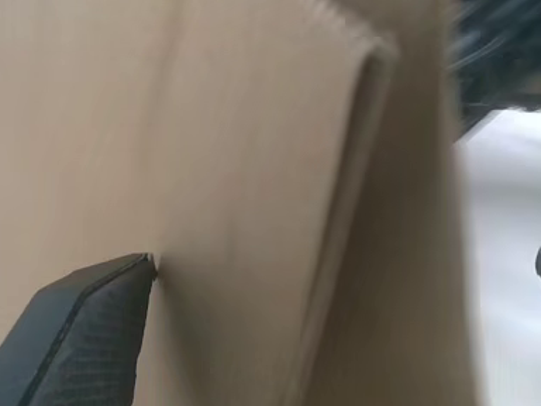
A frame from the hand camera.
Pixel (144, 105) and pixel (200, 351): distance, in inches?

1.7 in or so.

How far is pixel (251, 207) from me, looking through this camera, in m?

Maybe 0.078 m.

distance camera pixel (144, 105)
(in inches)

Pixel (144, 105) sits about 3.8 in away.

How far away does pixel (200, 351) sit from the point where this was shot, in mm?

89 mm or so.

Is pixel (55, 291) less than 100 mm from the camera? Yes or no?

yes

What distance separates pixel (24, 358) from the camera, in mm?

Maybe 64 mm.

